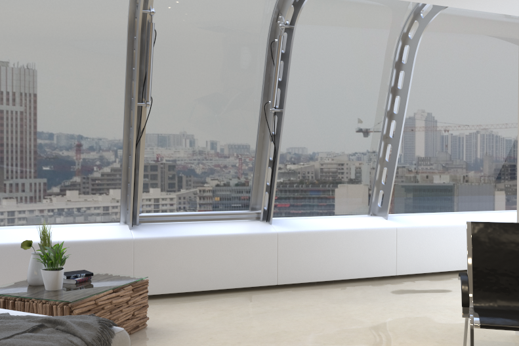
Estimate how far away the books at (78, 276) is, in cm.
468.8
